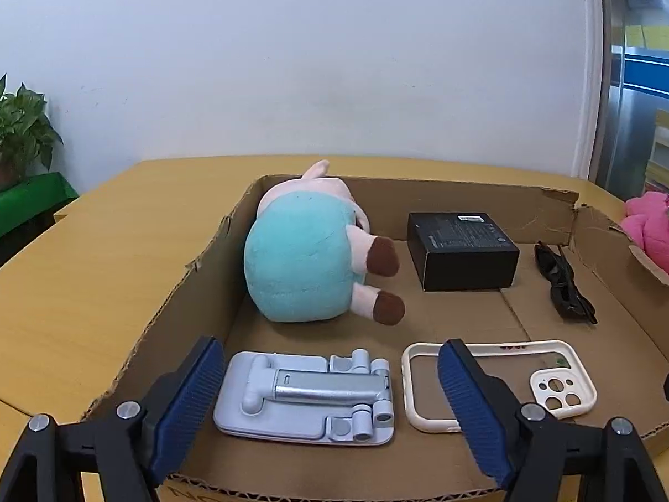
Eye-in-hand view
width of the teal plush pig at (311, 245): 10.5 cm
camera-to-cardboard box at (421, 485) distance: 15.0 cm
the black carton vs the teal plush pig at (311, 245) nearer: The teal plush pig
